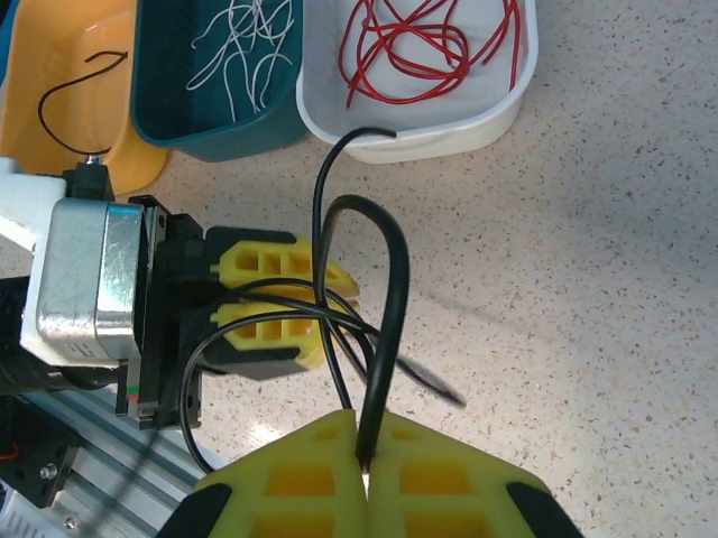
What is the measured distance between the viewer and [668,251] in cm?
27.8

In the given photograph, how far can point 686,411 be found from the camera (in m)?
0.26

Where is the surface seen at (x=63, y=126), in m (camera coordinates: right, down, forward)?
(-0.325, -0.161, 0.475)

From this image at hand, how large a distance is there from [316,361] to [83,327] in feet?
0.31

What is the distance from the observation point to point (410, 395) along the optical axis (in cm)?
31.5

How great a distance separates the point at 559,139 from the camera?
31.3 centimetres

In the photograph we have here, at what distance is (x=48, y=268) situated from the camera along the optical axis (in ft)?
0.41

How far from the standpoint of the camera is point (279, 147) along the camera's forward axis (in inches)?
14.77

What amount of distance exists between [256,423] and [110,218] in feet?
0.84

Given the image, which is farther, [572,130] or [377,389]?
[572,130]

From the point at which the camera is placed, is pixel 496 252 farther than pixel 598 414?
Yes

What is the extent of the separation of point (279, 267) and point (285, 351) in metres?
0.04

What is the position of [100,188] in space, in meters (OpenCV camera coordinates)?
(-0.080, -0.026, 0.135)

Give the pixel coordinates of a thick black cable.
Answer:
(393,281)

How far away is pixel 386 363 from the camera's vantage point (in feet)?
0.24

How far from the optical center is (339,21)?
1.247 ft

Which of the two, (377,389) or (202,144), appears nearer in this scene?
(377,389)

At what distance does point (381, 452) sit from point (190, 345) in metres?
0.13
